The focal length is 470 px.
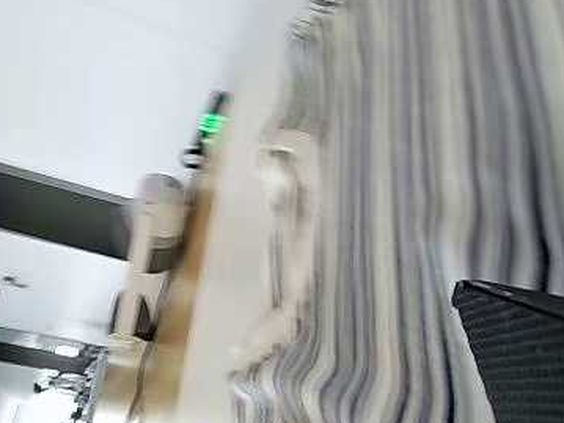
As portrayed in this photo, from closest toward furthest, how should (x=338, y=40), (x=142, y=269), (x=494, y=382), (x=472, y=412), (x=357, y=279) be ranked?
(x=494, y=382)
(x=472, y=412)
(x=357, y=279)
(x=338, y=40)
(x=142, y=269)

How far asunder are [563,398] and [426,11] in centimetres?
19.9

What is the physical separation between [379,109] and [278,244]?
105mm

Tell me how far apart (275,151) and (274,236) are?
0.056 m

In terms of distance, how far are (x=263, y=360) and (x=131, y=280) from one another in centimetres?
45.5

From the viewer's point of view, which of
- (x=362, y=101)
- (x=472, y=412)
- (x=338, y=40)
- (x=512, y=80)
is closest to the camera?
(x=472, y=412)

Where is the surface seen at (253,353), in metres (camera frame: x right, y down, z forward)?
(-0.017, 0.088, 0.287)

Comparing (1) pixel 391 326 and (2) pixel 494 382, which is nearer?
(2) pixel 494 382

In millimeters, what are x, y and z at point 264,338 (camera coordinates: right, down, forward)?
(-10, 76, 276)

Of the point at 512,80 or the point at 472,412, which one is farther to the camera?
the point at 512,80

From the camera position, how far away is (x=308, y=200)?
282 mm

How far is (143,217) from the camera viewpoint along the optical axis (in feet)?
2.151

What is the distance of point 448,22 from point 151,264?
556mm

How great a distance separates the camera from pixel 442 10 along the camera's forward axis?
8.57 inches

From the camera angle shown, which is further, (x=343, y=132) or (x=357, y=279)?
(x=343, y=132)

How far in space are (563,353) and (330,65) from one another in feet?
0.920

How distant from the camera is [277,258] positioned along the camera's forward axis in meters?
0.298

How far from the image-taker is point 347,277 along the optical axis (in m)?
0.212

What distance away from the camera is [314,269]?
0.243 metres

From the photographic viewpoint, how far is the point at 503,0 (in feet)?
0.593

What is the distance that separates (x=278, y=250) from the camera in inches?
11.73

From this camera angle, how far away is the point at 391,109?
0.753ft

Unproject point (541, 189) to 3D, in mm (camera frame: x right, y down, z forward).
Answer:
(70, -5, 138)
